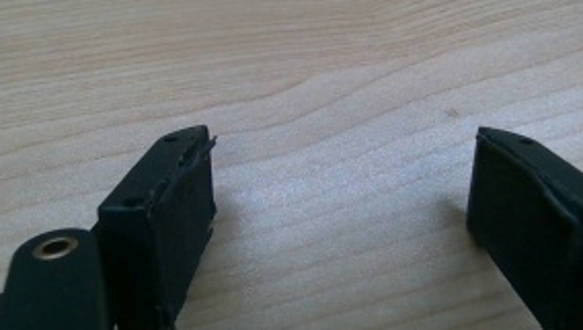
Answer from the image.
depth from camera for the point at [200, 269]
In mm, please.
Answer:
From the lens, the point at [200, 269] is about 105 millimeters away.
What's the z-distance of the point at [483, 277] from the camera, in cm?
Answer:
The point at [483, 277] appears at a camera distance of 10.3 centimeters.
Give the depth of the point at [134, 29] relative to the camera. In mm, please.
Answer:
The distance between the lens and the point at [134, 29] is 137 millimeters.
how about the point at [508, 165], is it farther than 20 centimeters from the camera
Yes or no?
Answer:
no
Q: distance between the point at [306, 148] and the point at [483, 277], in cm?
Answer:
The vector from the point at [306, 148] to the point at [483, 277] has a length of 5.2 centimeters.
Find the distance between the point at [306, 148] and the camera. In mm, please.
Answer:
The point at [306, 148] is at a depth of 118 millimeters.
